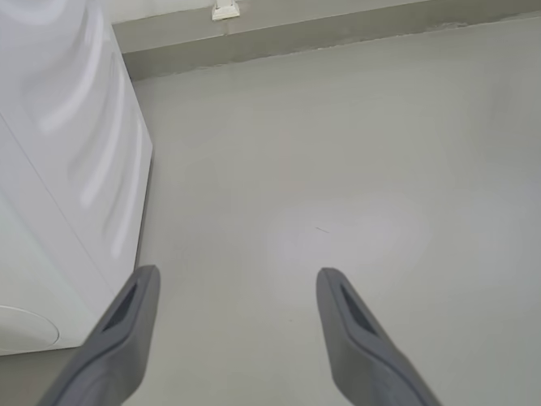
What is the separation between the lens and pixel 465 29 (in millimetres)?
727

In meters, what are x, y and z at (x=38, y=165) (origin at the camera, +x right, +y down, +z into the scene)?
(-0.164, -0.027, 0.263)

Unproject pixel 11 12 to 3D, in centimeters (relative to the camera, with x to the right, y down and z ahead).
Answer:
(-17.6, -13.0, 24.9)

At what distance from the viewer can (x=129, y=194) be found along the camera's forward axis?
0.444 m

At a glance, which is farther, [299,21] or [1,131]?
[299,21]

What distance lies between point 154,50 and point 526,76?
1.935 ft

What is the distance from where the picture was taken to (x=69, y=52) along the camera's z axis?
0.331 metres

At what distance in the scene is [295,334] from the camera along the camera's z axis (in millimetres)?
381

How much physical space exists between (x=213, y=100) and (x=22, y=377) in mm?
471

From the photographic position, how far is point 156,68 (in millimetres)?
696

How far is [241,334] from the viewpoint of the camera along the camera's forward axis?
38.4 cm

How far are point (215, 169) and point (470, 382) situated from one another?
37.0cm

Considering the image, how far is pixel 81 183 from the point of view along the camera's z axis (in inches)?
12.85

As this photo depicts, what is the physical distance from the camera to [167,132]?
600 mm

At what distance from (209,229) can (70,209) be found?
194mm

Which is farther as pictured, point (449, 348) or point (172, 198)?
point (172, 198)

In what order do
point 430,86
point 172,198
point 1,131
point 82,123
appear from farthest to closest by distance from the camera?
point 430,86
point 172,198
point 82,123
point 1,131

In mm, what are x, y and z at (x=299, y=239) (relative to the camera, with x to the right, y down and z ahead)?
(32, 42, 454)

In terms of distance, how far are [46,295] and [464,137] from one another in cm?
52.3

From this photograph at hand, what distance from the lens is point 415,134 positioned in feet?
1.826

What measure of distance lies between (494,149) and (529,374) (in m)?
0.283

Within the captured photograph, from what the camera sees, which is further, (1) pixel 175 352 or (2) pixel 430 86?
(2) pixel 430 86

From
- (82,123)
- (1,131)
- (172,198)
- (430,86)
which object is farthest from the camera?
(430,86)
